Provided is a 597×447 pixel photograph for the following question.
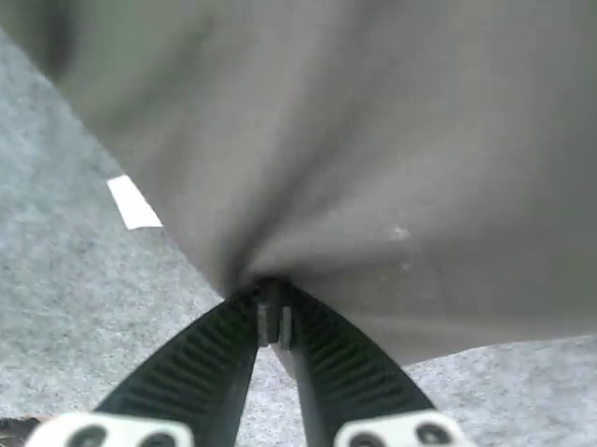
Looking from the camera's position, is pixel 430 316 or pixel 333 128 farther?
pixel 430 316

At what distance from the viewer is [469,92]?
0.345 feet

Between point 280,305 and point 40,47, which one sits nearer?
point 40,47

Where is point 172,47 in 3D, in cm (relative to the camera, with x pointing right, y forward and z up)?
(-3.1, 9.8, 4.1)

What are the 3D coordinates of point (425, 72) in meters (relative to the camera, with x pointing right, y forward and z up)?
(0.029, 0.103, 0.037)

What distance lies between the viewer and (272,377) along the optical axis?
16.7cm

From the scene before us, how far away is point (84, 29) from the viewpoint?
0.095 meters

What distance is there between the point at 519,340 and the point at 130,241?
127 mm

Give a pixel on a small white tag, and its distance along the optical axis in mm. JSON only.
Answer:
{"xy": [134, 202], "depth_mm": 124}

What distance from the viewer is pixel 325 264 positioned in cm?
12.8

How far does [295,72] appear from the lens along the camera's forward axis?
0.335ft

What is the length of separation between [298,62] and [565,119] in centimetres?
6.8

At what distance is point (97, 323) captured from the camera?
0.156 meters

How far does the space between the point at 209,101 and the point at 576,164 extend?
3.77 inches

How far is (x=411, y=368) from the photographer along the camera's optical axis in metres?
0.156

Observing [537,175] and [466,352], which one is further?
[466,352]

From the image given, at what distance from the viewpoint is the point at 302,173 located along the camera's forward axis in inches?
4.56

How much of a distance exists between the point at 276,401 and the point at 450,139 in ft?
0.415
